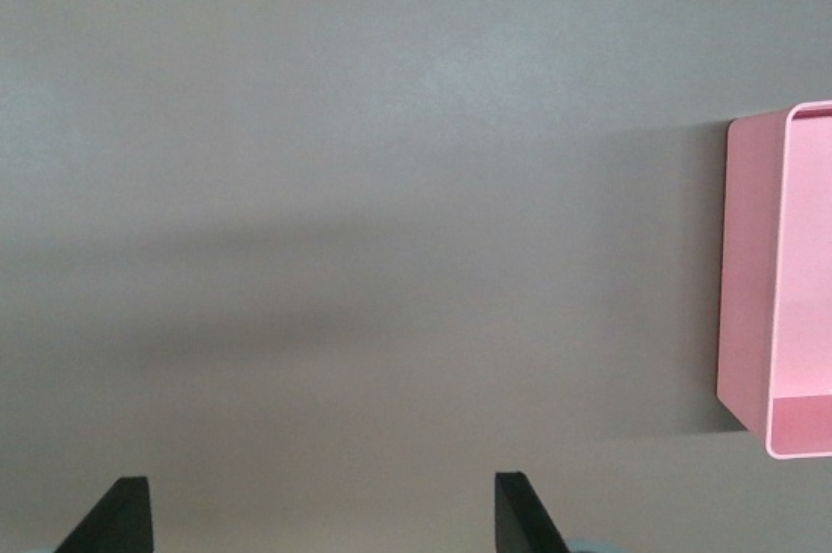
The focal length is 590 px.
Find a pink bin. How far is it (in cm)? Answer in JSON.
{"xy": [764, 321], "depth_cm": 52.4}
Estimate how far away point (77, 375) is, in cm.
65.6
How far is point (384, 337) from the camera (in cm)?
63.1
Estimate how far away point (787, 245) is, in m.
0.59
